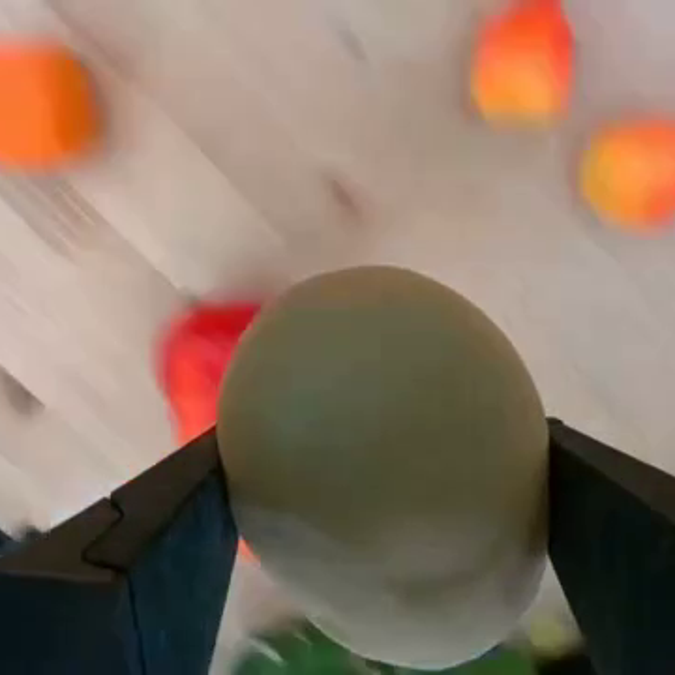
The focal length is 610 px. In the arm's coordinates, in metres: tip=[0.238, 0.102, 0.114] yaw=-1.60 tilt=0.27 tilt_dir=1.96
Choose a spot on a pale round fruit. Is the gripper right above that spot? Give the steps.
Pale round fruit: at (385, 437)
Going straight down, the gripper lands at: (382, 441)
Error right in the image ≈ 0.003 m
Error up in the image ≈ 0.016 m
Image right, in the arm's axes = (cos(yaw), sin(yaw)) = (cos(-1.60), sin(-1.60)) = (-0.029, -1.000)
Image up, in the arm's axes = (-sin(yaw), cos(yaw)) = (1.000, -0.029)
Move = error right · image right + error up · image up = 0.003 · (-0.029, -1.000) + 0.016 · (1.000, -0.029) = (0.016, -0.003) m
Target = tip + move = (0.238, 0.102) + (0.016, -0.003) = (0.254, 0.099) m
Length of the move = √(0.016² + (-0.003)²) = 0.016 m
Lined up (within 0.02 m)? 0.016 < 0.02, so yes
